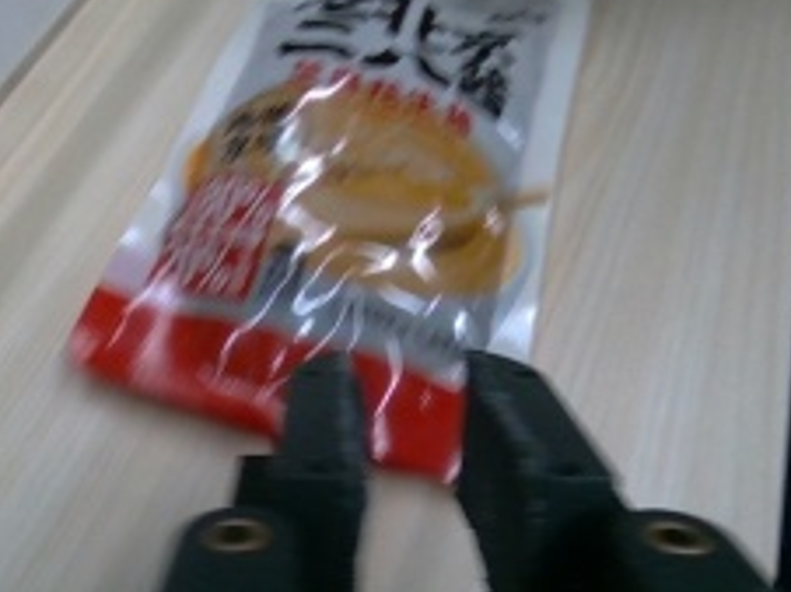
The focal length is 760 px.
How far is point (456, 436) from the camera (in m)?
0.157
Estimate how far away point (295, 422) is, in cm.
8.9
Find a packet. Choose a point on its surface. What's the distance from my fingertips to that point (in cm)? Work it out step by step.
Where the fingertips would meet: pixel (407, 418), depth ~ 11.4 cm
Packet: pixel (341, 225), depth ~ 16.3 cm
Forward = object depth - fingertip depth = 16.3 - 11.4 = 4.9 cm
Right of the fingertips ~ -1.0 cm
Down from the fingertips ~ -3.8 cm
Distance = sqrt(forward**2 + right**2 + down**2) = sqrt(4.9**2 + (-1.0)**2 + (-3.8)**2) = 6.3 cm
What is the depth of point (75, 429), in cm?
15.4
